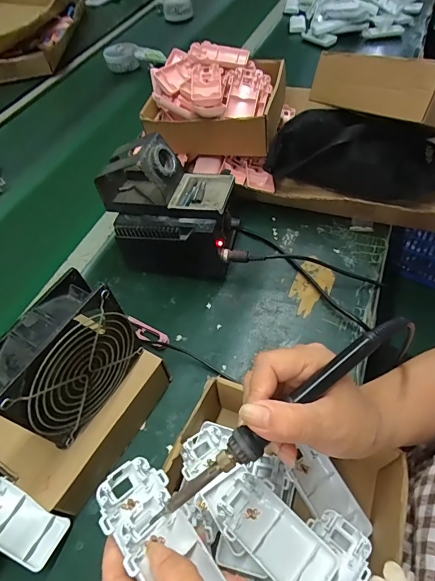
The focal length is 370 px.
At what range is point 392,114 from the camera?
495 millimetres

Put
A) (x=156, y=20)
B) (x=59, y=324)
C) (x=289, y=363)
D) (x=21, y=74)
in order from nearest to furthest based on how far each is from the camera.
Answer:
(x=289, y=363) < (x=59, y=324) < (x=21, y=74) < (x=156, y=20)

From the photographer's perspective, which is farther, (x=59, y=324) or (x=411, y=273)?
(x=411, y=273)

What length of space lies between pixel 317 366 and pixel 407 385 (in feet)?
0.341

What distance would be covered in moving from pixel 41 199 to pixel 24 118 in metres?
0.461

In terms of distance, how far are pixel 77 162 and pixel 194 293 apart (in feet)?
1.479

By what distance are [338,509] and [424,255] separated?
115.1 cm

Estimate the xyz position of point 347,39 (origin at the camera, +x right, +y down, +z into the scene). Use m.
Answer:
(0.346, -0.665, 0.986)

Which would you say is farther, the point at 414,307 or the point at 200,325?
the point at 414,307

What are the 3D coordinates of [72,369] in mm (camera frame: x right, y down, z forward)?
(-120, 66, 308)

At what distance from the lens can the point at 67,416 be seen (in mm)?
324

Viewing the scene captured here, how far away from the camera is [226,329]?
46.9 centimetres

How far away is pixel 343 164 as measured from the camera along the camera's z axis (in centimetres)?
54.3

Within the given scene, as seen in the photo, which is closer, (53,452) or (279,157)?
(53,452)

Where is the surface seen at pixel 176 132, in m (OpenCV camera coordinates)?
(-0.067, -0.257, 0.606)

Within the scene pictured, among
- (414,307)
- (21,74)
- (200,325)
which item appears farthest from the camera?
(414,307)

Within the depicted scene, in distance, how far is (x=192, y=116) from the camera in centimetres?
56.8

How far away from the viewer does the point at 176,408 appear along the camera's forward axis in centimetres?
41.4

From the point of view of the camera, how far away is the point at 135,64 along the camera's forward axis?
985mm

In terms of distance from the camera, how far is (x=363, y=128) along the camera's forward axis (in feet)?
1.731

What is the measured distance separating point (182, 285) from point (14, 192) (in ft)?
1.432

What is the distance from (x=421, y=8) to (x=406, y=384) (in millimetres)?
1161

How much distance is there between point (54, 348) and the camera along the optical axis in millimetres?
282
